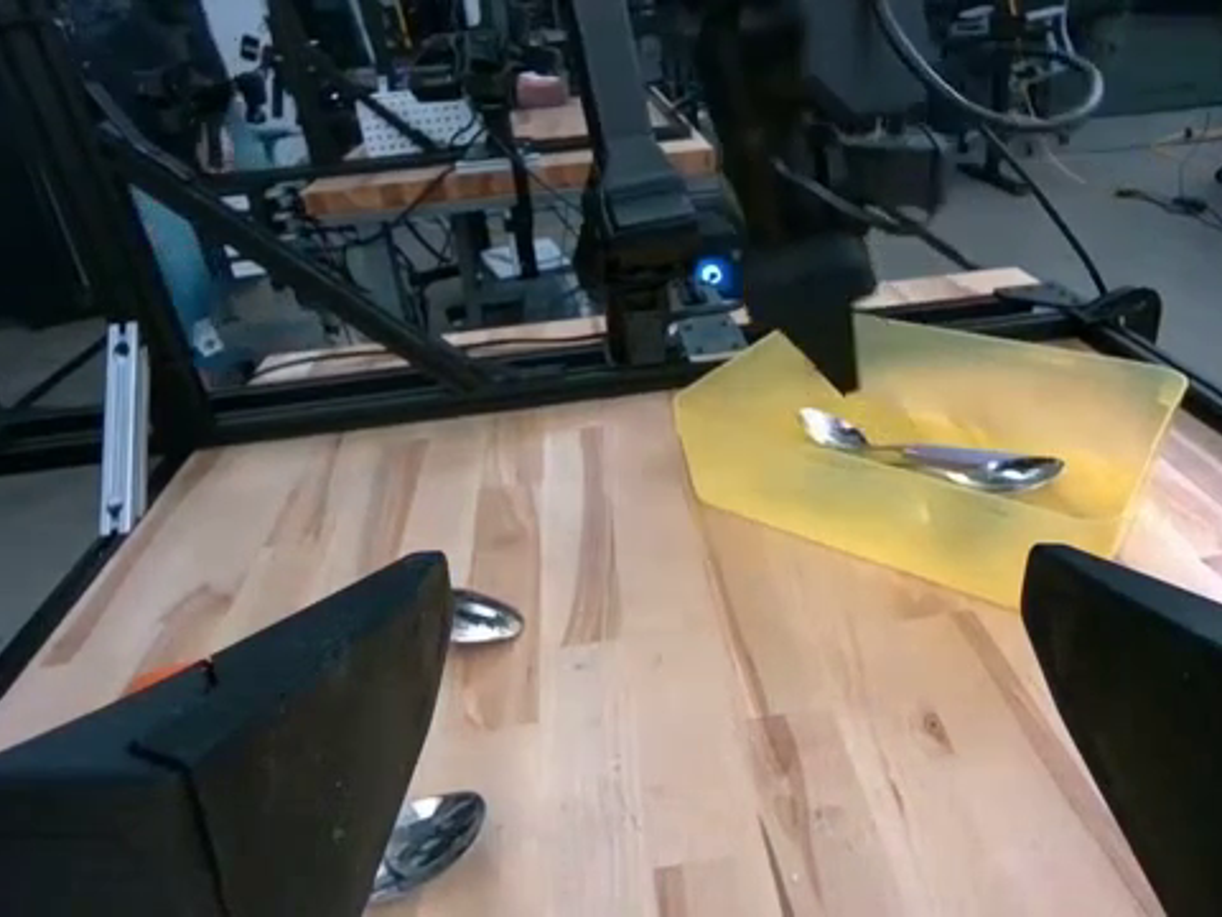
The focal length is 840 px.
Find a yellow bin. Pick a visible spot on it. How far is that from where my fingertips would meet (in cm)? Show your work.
Where the fingertips would meet: at (761, 599), depth ≈ 10.9 cm
Yellow bin: at (963, 390), depth ≈ 57.2 cm
Ahead = object depth - fingertip depth = 57.2 - 10.9 = 46.3 cm
Right of the fingertips ≈ 18.4 cm
Down from the fingertips ≈ -6.4 cm
Straight-line distance = sqrt(ahead^2 + right^2 + down^2) = sqrt(46.3^2 + 18.4^2 + (-6.4)^2) = 50.2 cm
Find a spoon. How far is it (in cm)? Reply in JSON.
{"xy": [487, 620], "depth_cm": 43.0}
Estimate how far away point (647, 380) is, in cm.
66.6
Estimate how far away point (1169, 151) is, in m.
4.599
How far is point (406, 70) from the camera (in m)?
1.660
